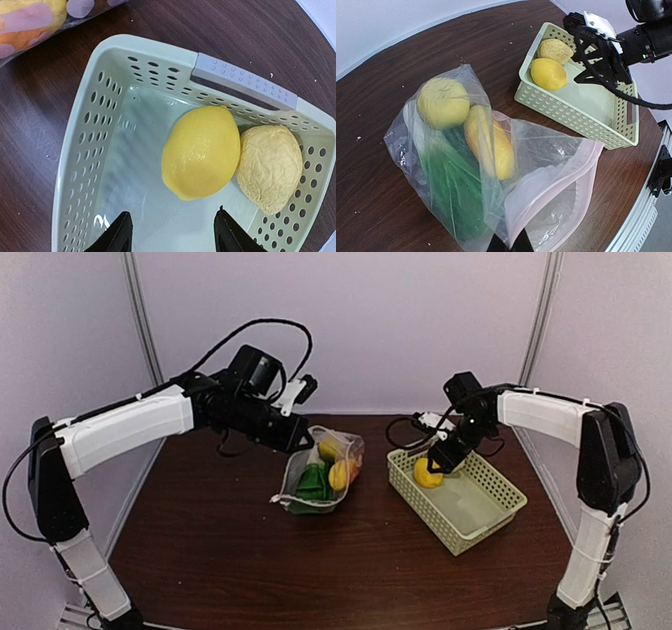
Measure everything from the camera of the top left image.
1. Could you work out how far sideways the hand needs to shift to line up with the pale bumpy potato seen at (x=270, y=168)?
About 76 mm to the right.
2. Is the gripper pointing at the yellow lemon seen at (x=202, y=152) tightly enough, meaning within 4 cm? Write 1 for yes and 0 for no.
1
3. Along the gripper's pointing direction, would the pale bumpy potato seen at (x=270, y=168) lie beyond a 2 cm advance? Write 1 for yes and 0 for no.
1
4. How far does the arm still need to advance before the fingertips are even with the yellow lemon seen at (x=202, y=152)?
47 mm along the approach axis.
